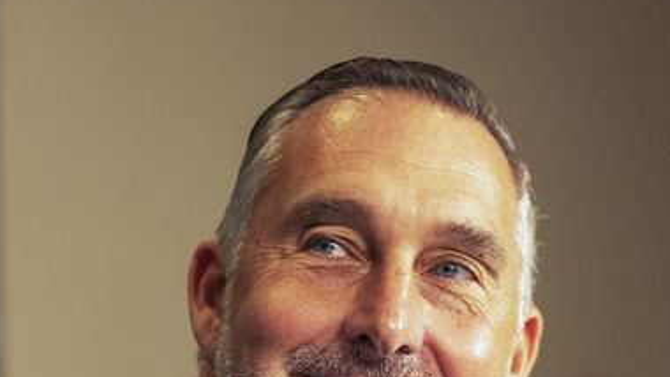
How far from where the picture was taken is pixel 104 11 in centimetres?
1106

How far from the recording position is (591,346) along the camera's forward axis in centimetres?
1399

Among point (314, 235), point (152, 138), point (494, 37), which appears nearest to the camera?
point (314, 235)

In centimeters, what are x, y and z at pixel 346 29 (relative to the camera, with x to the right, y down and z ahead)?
(3, -45, 1235)

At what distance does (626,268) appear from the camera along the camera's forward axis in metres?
14.4

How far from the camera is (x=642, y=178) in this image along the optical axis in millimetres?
14577

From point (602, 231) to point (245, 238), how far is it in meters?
9.21

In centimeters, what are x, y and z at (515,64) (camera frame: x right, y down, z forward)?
(56, -38, 1355)

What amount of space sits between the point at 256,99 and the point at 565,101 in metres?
2.36

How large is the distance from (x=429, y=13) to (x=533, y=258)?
7.64 meters

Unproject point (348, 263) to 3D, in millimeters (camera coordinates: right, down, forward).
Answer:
(15, 83, 4835)

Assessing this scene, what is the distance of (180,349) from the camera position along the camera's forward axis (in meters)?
11.3

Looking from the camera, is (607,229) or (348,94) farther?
(607,229)

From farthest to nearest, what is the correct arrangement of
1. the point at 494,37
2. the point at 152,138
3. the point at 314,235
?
1. the point at 494,37
2. the point at 152,138
3. the point at 314,235

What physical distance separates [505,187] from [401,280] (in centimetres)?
35

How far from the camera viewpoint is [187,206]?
1142 centimetres

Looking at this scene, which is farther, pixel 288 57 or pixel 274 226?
pixel 288 57

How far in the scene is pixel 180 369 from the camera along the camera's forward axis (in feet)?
37.1

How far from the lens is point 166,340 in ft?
36.9

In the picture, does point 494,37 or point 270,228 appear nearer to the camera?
point 270,228

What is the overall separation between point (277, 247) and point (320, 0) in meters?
7.36

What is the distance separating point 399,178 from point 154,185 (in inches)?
251

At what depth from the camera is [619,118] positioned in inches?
567
